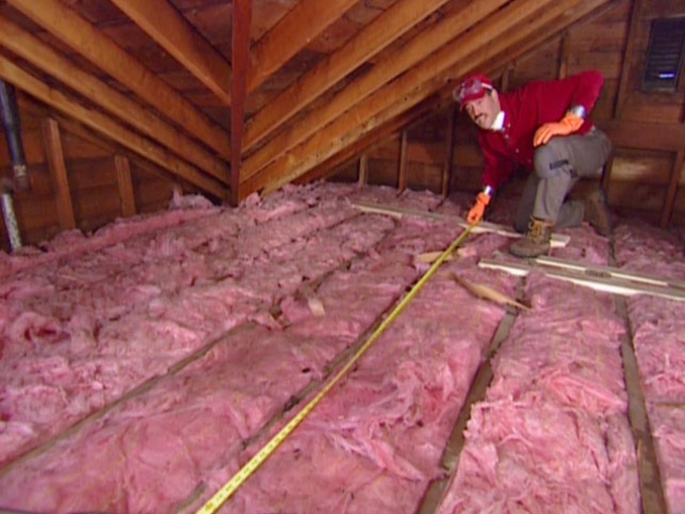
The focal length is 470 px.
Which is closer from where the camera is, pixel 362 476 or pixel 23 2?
pixel 362 476

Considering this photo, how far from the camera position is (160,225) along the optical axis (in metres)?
2.94

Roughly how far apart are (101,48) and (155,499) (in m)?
1.69

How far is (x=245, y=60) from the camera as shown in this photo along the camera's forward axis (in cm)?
184

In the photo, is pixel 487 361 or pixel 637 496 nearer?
pixel 637 496

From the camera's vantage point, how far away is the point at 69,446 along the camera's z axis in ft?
3.89

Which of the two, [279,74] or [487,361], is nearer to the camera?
[487,361]

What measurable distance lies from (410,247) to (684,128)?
6.35ft

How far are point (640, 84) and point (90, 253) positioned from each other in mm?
3500

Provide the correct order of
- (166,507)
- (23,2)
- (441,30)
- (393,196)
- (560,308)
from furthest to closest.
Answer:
(393,196) > (441,30) > (560,308) > (23,2) > (166,507)

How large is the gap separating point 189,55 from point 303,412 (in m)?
1.45

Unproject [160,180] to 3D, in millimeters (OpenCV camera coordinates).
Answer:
(-1290, -544, 3307)

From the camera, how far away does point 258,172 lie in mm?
3295

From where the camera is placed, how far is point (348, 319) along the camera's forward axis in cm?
184

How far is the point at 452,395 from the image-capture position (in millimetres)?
1389

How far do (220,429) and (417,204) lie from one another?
261 centimetres

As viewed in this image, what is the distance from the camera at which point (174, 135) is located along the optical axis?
2.70 metres

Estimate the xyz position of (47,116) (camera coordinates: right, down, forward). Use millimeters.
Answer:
(-1610, -765, 2553)

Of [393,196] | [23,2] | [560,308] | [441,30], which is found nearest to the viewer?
[23,2]

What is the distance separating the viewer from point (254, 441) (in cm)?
122

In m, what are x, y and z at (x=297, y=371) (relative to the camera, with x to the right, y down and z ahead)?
(-0.15, 0.37, 1.52)

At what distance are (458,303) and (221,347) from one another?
3.17 feet

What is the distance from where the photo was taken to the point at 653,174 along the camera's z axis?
3.13 m
